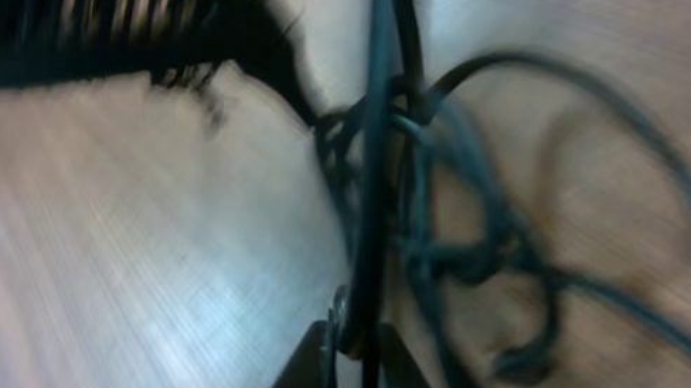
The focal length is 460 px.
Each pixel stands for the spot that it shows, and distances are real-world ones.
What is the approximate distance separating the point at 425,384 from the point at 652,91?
0.146 m

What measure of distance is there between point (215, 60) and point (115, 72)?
2.3 cm

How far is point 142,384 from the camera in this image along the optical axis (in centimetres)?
26.8

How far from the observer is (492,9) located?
0.191 m

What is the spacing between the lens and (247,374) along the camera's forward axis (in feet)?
0.755

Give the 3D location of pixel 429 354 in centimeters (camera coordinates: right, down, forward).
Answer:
(3.4, 6.4, 18.5)

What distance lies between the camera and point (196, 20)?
107mm

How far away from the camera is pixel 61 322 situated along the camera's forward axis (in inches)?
12.48

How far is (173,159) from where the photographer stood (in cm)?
28.1

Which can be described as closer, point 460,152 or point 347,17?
point 460,152

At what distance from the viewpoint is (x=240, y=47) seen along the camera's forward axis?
113mm

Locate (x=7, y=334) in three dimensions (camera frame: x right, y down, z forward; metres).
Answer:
(-0.252, 0.105, 0.350)

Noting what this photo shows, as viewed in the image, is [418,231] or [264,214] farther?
[264,214]

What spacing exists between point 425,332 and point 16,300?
325 millimetres

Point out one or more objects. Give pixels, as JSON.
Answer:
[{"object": "cables", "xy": [381, 64]}]

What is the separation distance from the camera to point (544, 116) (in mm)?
175

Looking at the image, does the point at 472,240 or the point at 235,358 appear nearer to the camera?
the point at 472,240

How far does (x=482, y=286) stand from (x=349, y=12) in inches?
5.78
